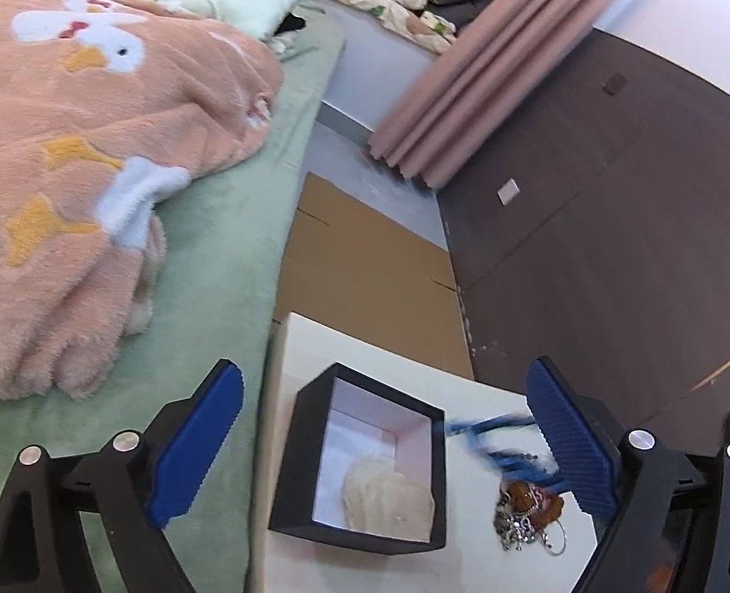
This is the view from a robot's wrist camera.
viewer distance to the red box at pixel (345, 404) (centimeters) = No red box visible.
camera range to the point at (481, 135) (centimeters) = 157
the cream pouch at pixel (388, 501) distance from the point at (176, 338) (centimeters) = 20
black box pixel = (358, 535)
the green sheet at pixel (233, 232) depth estimate (centimeters) = 36
